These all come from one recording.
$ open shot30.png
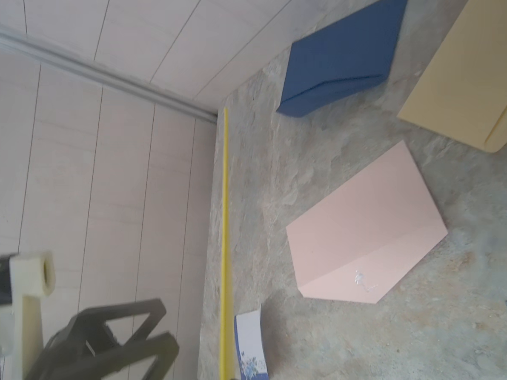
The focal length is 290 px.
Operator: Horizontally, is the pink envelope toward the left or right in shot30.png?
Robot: right
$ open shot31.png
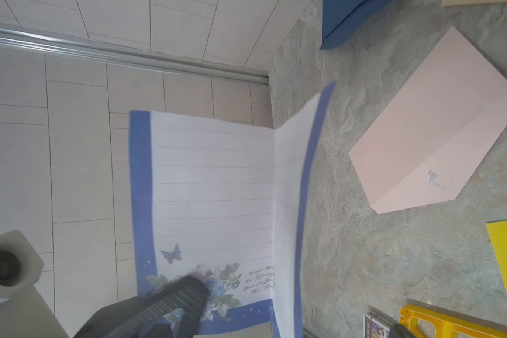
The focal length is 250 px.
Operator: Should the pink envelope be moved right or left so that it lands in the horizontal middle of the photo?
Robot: left
